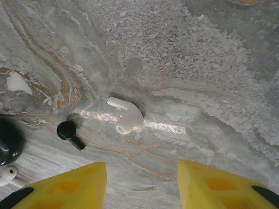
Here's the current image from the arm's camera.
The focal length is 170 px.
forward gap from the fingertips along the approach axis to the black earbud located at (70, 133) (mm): 48
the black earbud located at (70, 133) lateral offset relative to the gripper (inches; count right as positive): -2.3
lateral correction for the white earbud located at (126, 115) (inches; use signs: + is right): -0.4
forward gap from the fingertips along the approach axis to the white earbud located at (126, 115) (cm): 4.1
